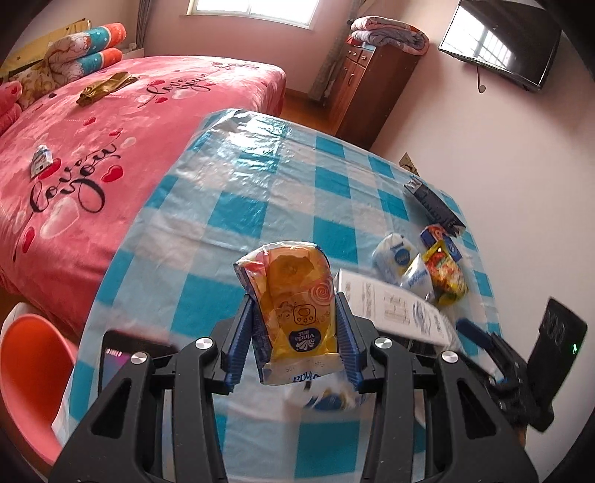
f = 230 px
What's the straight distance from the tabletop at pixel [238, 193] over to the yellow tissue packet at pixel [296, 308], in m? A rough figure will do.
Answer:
Approx. 0.19 m.
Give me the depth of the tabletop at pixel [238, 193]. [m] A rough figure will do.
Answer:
Approx. 0.26 m.
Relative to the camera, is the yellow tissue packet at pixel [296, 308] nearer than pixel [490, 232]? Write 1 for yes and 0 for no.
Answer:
1
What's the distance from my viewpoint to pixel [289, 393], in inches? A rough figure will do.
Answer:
Approx. 6 in.
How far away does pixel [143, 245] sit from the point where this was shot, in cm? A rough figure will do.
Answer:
Approx. 18 cm.
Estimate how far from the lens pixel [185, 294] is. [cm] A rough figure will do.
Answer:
Approx. 17 cm.
